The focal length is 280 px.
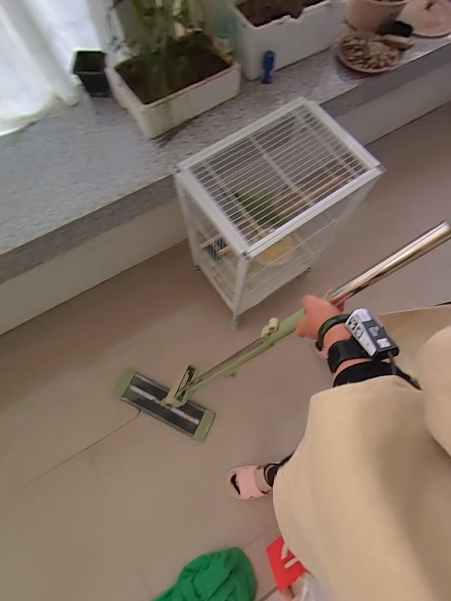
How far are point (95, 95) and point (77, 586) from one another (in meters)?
1.77

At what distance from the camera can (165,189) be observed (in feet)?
2.78

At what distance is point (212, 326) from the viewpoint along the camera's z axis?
1708 millimetres

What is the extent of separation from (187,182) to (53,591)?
5.194 ft

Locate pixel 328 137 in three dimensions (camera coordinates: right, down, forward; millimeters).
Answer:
(272, -429, 747)

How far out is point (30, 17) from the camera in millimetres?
714

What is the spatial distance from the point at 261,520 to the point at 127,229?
1.38 meters

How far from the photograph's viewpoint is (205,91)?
823mm

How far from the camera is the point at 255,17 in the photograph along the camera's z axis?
94.4 cm

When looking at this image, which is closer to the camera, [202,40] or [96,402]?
[202,40]

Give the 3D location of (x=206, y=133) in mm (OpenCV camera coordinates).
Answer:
(-57, -503, 854)

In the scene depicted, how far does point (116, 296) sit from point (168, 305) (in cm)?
28.6

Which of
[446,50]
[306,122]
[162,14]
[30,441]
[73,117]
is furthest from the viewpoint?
[30,441]

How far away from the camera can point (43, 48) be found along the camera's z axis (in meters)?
0.77

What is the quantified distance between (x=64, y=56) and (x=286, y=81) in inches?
26.45

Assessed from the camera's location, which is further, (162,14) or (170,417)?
(170,417)

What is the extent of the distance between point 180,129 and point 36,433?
1634 millimetres

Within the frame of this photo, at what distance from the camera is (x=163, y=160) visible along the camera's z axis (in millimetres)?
811

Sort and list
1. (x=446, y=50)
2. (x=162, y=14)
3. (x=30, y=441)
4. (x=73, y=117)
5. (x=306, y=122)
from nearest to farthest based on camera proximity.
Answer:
1. (x=162, y=14)
2. (x=306, y=122)
3. (x=73, y=117)
4. (x=446, y=50)
5. (x=30, y=441)

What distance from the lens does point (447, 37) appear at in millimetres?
1011

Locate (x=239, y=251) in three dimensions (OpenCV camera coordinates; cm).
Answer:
(3.3, -11.2, 65.2)

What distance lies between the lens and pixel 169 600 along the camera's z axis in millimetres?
969
